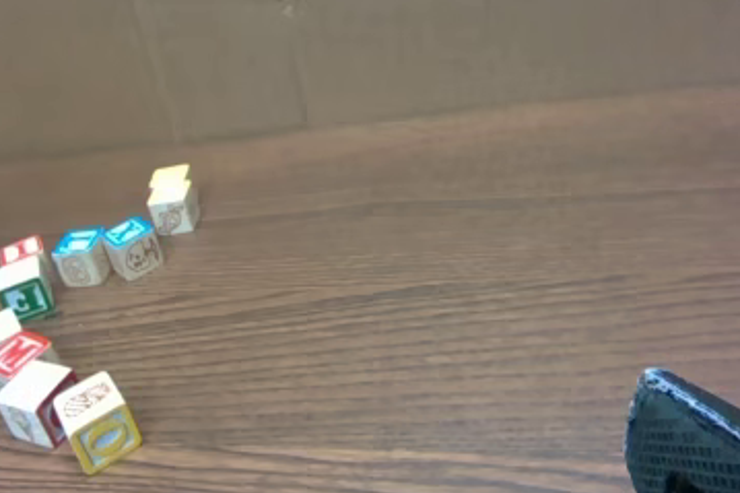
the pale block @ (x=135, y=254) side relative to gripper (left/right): left
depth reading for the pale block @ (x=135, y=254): 0.470 m
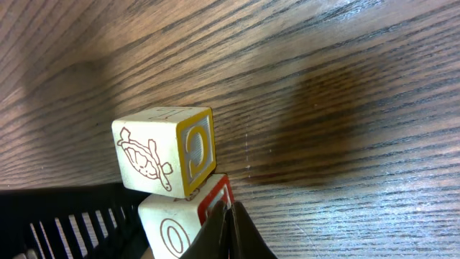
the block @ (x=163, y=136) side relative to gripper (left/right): left
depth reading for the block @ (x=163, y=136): 0.082 m
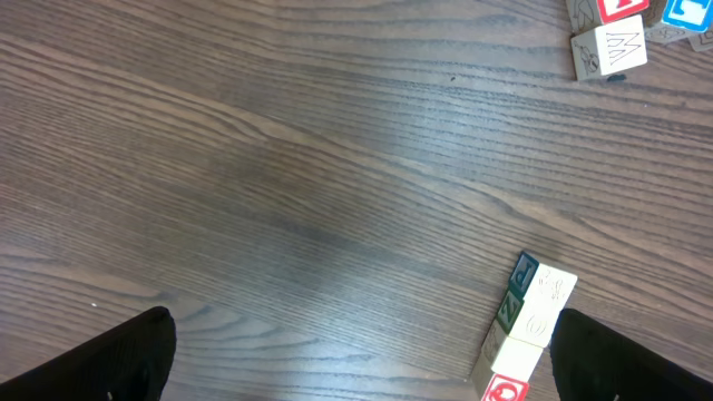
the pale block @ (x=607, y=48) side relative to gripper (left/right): right
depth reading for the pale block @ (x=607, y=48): 0.228 m
